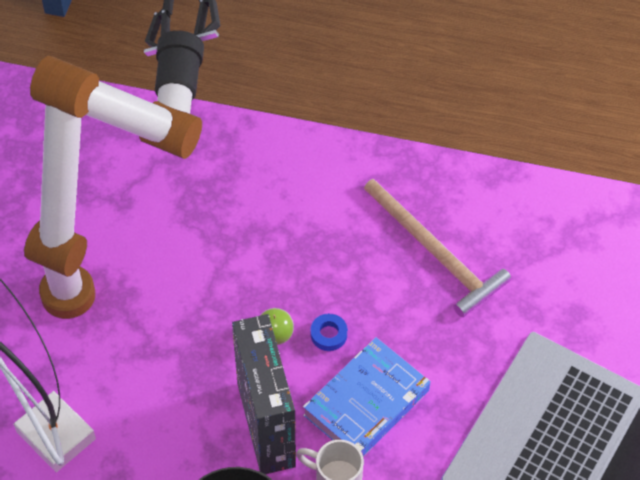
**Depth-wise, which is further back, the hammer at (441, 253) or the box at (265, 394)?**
The hammer

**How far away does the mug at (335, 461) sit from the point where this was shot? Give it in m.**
Roughly 2.35 metres

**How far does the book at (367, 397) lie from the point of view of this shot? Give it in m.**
Roughly 2.38 metres

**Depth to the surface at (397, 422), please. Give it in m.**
Roughly 2.40 metres

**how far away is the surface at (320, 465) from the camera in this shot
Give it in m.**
Roughly 2.33 metres

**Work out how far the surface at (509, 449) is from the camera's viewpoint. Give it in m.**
Roughly 2.36 metres

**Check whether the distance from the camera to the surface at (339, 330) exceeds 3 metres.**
No

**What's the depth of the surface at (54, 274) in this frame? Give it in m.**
Roughly 2.41 metres

